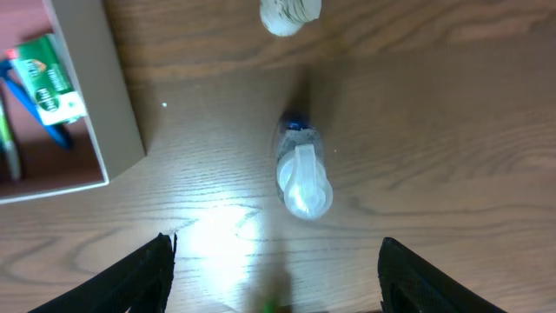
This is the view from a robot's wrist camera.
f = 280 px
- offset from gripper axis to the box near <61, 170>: left by 27.4cm, then down by 9.5cm
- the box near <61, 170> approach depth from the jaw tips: 24.1cm
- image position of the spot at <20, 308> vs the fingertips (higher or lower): lower
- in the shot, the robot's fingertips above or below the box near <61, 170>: below
